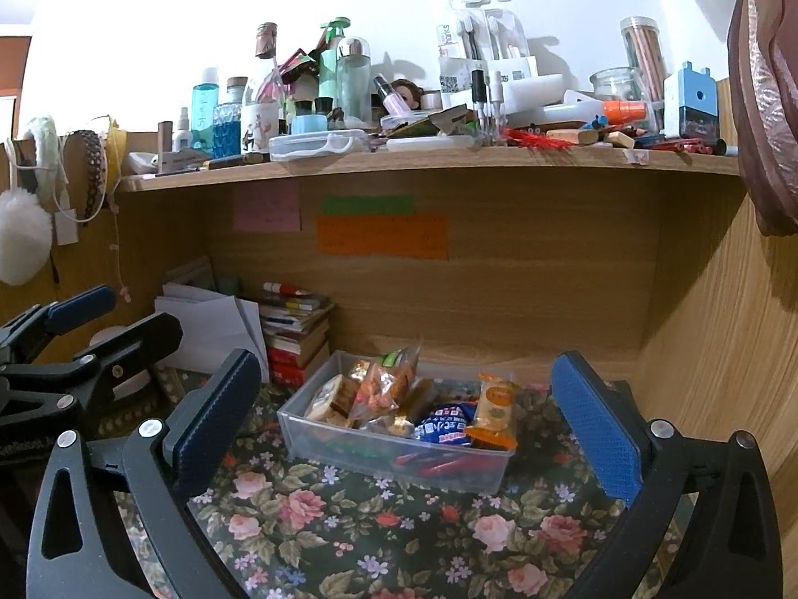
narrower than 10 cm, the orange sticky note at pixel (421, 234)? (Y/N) Y
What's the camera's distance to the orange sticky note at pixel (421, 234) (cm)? about 50.5 cm
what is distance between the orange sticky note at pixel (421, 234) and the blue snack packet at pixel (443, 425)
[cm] about 27.1 cm
